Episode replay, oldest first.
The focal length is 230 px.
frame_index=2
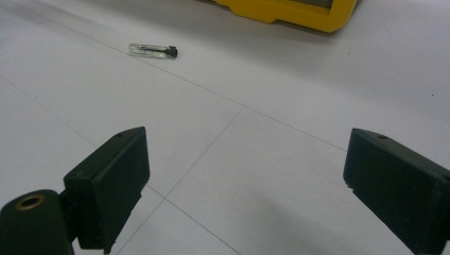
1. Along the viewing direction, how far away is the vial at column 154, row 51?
roughly 23.5 cm
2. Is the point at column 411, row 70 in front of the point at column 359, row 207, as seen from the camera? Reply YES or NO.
NO
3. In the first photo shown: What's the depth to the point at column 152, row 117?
roughly 19.0 cm
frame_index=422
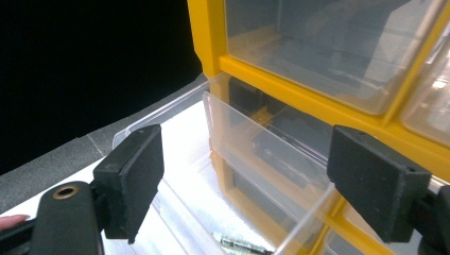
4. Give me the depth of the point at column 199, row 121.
roughly 21.6 cm
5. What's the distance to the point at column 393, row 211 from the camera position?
roughly 6.8 cm
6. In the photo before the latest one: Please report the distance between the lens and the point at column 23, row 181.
roughly 15.9 cm
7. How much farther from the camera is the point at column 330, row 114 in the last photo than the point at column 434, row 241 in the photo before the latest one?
6.5 cm
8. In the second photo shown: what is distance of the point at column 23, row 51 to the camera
roughly 70.4 cm
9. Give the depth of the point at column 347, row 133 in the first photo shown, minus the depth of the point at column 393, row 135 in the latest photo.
5.8 cm
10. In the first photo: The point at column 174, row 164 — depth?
roughly 16.1 cm
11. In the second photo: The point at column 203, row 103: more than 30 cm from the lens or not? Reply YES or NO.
NO
